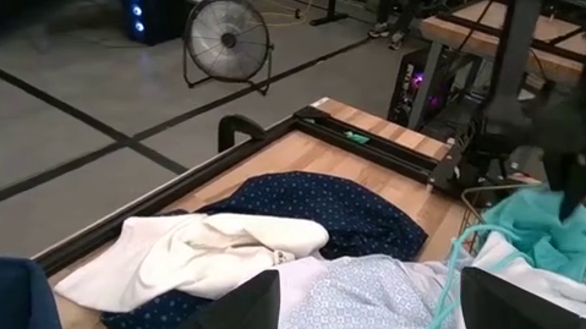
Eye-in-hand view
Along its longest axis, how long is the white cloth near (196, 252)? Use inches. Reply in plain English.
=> Lengthwise, the white cloth near (196, 252) comes in at around 12.1 in.
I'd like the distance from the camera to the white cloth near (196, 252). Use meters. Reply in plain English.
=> In camera coordinates, the white cloth near (196, 252) has a depth of 0.450 m.
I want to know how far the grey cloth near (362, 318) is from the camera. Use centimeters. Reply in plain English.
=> From the lens, the grey cloth near (362, 318) is about 39.5 cm away.
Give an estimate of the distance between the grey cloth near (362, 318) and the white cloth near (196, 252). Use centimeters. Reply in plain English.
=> The vector from the grey cloth near (362, 318) to the white cloth near (196, 252) has a length of 20.3 cm.
